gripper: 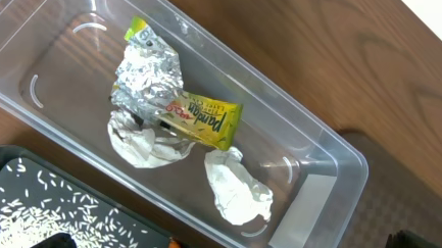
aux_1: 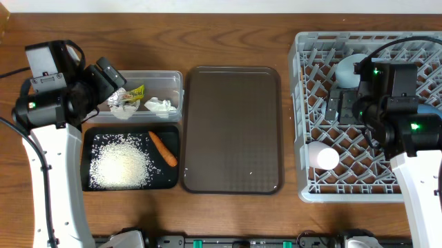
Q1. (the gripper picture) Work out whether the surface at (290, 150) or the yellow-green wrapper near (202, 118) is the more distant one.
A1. the surface at (290, 150)

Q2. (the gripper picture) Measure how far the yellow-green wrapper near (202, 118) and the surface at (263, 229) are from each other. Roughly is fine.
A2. 147 mm

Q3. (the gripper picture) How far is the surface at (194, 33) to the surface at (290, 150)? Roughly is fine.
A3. 179 mm

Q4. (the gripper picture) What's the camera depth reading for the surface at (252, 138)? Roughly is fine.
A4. 376 mm

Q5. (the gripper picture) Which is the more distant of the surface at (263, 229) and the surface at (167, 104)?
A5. the surface at (263, 229)

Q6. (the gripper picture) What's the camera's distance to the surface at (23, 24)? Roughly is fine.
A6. 259 mm

